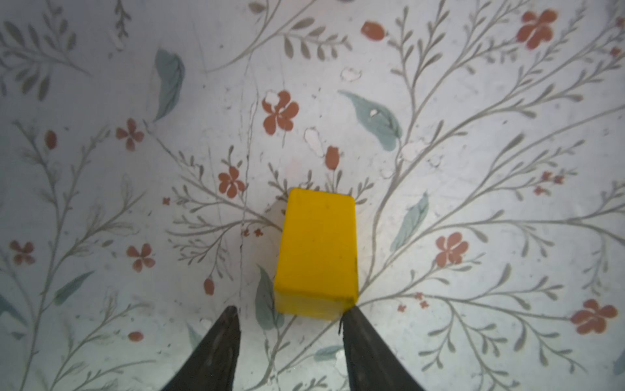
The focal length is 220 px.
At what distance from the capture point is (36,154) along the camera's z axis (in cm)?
10.4

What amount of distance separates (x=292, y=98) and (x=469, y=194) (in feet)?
0.28

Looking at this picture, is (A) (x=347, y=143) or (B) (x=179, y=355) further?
(B) (x=179, y=355)

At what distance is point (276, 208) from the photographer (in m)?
0.10

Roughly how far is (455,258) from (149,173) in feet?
0.48

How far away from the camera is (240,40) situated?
9.2 cm

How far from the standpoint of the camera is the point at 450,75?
89 millimetres

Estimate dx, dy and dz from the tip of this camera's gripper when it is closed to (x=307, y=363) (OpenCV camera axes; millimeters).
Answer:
(7, 31, 19)

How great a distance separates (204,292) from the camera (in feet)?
0.36

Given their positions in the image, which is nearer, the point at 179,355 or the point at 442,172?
the point at 442,172

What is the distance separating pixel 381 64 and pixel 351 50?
0.044 ft

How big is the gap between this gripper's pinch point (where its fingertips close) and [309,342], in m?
0.03

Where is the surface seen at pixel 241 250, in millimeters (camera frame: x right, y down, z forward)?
(-25, 25, 106)

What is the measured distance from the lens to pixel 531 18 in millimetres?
85

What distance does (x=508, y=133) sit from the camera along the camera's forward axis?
92 millimetres

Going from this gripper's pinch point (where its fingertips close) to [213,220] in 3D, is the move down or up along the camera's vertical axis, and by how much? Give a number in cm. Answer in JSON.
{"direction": "up", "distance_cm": 3.9}

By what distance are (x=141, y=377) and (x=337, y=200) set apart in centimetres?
13.9

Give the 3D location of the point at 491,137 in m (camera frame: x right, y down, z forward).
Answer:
(0.083, -0.022, 0.092)

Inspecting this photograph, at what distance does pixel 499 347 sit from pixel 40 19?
252 millimetres

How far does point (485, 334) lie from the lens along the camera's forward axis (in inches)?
4.16

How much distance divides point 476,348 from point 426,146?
9.6 cm

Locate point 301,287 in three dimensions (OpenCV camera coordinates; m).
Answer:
(0.002, 0.031, 0.077)

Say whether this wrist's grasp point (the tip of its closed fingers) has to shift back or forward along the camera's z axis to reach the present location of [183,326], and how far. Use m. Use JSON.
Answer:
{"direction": "forward", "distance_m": 0.020}

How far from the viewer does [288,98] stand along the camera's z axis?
0.09 metres
